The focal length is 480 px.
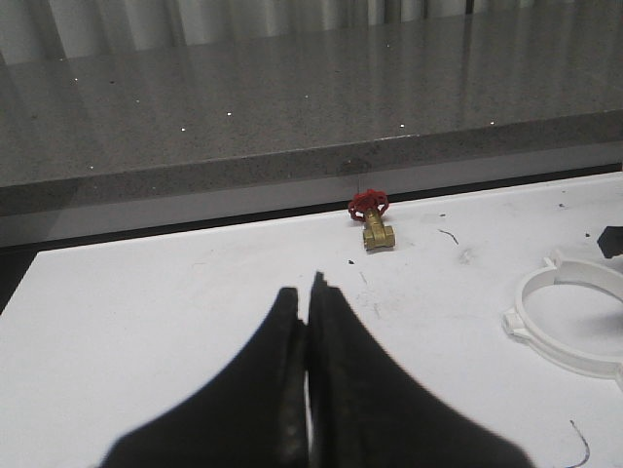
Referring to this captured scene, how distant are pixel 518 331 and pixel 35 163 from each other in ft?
1.95

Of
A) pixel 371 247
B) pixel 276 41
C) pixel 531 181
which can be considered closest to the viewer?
pixel 371 247

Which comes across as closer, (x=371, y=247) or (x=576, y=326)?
(x=576, y=326)

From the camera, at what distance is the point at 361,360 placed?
0.282 feet

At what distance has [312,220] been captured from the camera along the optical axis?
24.57 inches

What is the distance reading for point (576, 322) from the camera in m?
0.44

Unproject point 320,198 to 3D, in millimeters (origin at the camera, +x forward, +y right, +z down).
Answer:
(634, 11, -18)

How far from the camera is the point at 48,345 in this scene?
47.5 centimetres

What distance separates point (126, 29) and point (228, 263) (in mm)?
784

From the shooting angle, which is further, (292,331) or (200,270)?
(200,270)

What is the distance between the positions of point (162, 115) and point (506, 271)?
1.742ft

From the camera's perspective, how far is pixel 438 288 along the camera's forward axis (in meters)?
0.50

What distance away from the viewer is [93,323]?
0.50 meters

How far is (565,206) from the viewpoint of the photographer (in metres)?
0.60

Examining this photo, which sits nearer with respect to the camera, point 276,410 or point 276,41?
point 276,410

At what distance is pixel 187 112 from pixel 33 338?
15.02 inches

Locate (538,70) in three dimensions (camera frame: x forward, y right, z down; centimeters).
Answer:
(74.8, 35.2, -22.0)

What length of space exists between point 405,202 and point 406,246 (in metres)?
0.10

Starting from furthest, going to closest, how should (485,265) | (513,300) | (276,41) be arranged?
(276,41)
(485,265)
(513,300)

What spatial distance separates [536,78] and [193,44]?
2.498 ft

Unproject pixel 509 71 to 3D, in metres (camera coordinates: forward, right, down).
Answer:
(0.761, 0.312, -0.222)

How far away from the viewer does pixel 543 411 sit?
0.37 metres

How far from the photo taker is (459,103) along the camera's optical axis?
0.66 metres
